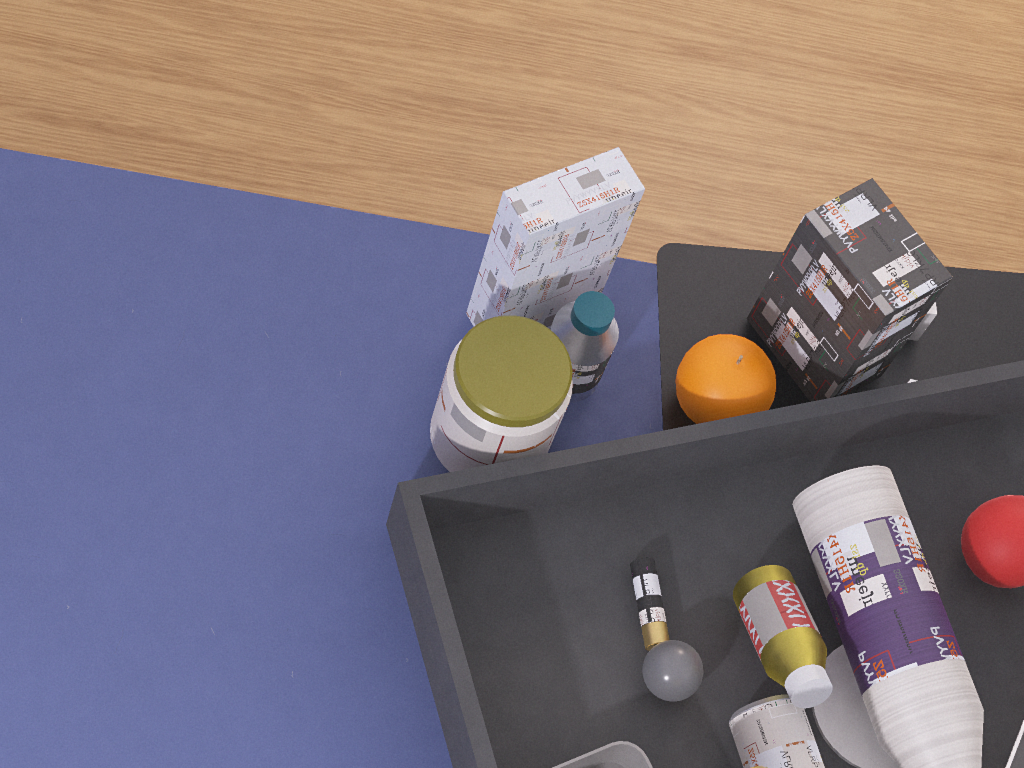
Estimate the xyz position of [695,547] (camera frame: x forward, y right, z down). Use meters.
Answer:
(1.500, 0.135, 0.121)

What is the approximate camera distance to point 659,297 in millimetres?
1595

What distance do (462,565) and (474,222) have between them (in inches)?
37.05

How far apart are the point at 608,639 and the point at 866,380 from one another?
0.989ft

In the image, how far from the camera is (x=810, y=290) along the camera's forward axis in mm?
1500

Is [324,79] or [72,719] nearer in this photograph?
[72,719]

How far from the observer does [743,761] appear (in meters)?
1.404

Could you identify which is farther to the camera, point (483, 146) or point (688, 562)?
point (483, 146)

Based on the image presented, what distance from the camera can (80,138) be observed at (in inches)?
91.02

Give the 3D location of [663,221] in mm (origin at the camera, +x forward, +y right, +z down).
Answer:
(2392, 178, -191)

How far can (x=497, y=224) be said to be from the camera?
1.436 meters

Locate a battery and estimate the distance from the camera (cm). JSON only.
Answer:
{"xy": [649, 602], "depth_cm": 145.4}

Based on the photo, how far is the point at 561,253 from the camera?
1.450 metres

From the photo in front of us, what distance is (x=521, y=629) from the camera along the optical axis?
144.8 cm

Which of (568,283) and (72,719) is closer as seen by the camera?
(72,719)

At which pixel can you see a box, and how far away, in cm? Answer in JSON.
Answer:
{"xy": [847, 293], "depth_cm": 146.0}

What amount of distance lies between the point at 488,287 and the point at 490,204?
0.876 m

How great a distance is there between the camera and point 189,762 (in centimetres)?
137.0

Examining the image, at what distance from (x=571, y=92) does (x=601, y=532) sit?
1.066 m
